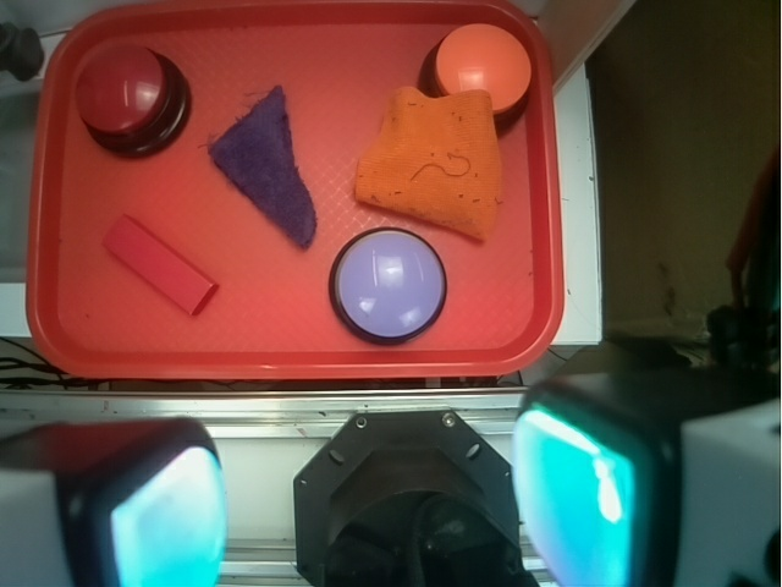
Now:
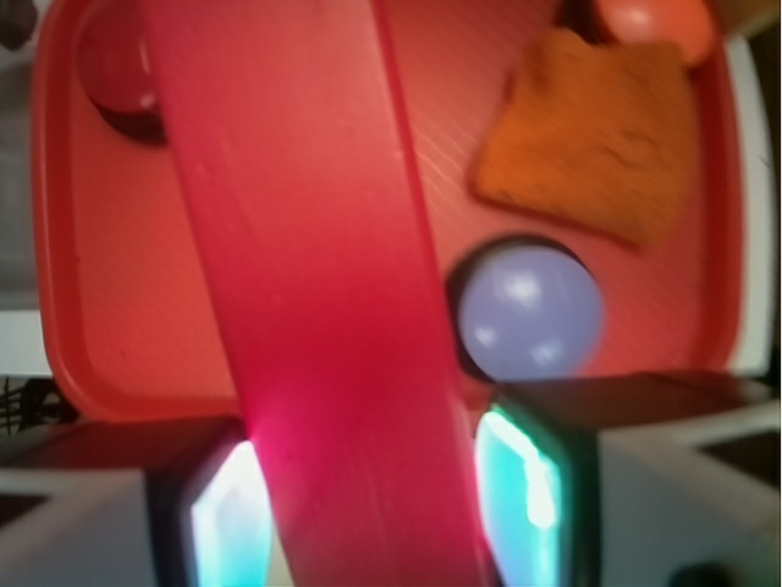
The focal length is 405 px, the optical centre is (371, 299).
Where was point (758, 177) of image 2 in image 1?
[589, 188]
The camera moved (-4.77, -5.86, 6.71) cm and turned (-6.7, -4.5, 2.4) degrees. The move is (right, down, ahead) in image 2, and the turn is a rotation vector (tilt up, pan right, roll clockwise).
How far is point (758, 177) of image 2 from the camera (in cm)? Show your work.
In image 1: (589, 188)
Lens distortion: too large to triangulate
Depth ≈ 23.2 cm
